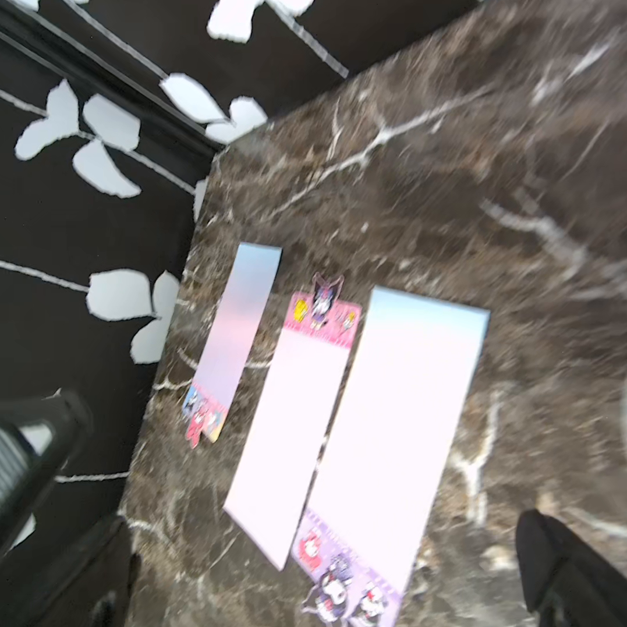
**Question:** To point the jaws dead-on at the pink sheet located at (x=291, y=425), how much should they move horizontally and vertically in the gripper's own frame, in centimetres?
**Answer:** Left by 3.1 centimetres; down by 15.4 centimetres.

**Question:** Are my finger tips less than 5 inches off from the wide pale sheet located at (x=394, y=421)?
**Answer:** No.

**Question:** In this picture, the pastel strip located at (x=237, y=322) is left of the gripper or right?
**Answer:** Left.

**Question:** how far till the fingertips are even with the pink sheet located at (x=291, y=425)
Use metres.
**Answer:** 0.202 metres.

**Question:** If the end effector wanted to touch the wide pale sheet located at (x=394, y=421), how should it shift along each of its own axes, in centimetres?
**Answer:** Right by 4.7 centimetres; down by 10.2 centimetres; forward by 15.1 centimetres.

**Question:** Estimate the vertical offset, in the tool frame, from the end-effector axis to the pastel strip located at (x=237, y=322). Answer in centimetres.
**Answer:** Down by 13.0 centimetres.

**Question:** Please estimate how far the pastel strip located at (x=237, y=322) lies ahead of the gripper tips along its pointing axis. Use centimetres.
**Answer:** 33.4 centimetres.

